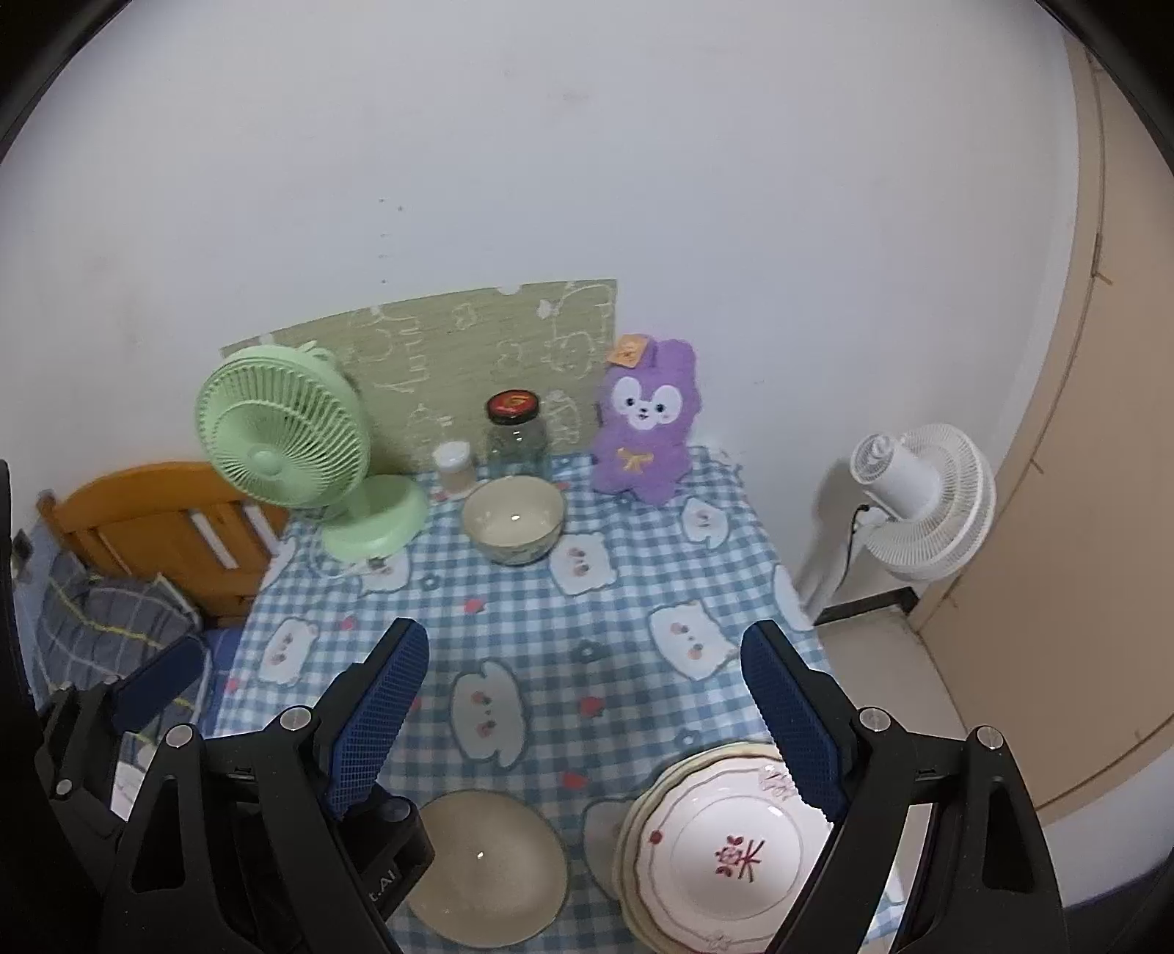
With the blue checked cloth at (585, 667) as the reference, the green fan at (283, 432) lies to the left in the picture.
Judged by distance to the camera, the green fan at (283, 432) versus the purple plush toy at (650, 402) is closer.
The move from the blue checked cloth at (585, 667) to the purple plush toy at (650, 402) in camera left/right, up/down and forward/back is 8.4 centimetres to the right, 30.0 centimetres up and 12.0 centimetres forward.
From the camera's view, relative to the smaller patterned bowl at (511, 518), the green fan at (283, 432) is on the left.
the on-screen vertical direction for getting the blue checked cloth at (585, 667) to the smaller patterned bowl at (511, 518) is up
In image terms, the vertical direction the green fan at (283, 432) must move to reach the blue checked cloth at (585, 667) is down.
